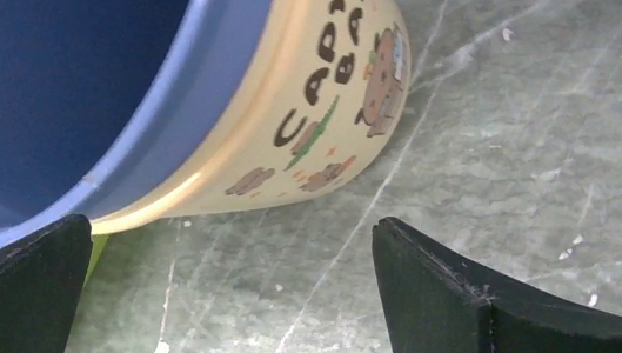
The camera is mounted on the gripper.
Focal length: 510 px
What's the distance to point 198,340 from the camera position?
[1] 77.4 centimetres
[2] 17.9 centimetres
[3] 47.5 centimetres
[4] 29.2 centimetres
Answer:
[3] 47.5 centimetres
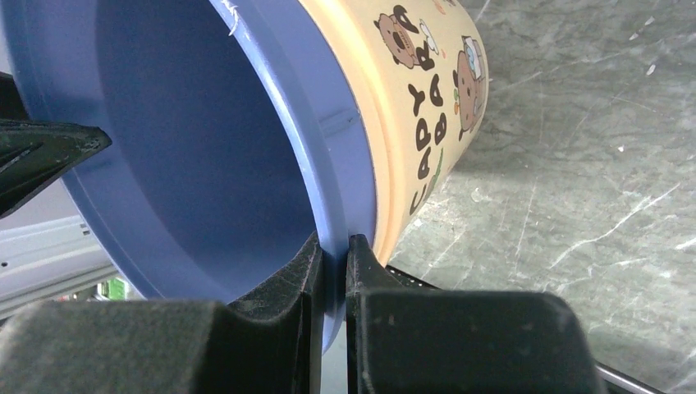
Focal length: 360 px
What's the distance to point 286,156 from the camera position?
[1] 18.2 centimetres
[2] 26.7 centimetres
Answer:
[2] 26.7 centimetres
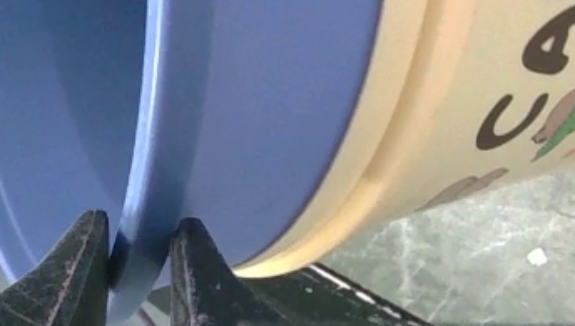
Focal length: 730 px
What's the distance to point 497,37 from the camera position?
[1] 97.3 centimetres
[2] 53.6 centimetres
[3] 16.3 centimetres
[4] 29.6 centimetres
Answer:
[3] 16.3 centimetres
